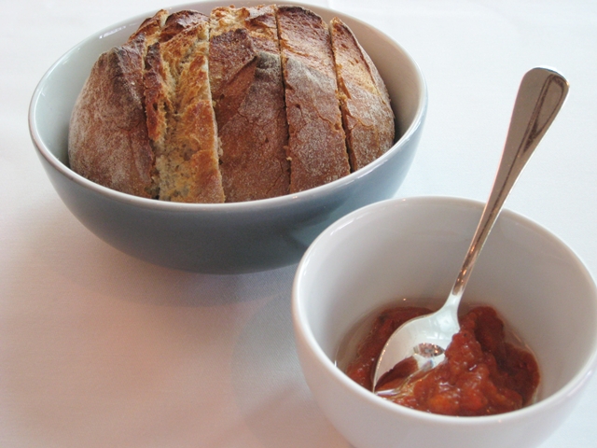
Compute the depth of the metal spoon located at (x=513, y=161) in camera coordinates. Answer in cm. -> 32.0 centimeters
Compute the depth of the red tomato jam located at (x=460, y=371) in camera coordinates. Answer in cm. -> 29.5 centimeters
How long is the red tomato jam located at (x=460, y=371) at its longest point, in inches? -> 2.7 inches
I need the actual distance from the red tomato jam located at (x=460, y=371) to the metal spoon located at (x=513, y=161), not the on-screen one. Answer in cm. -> 8.5 centimeters
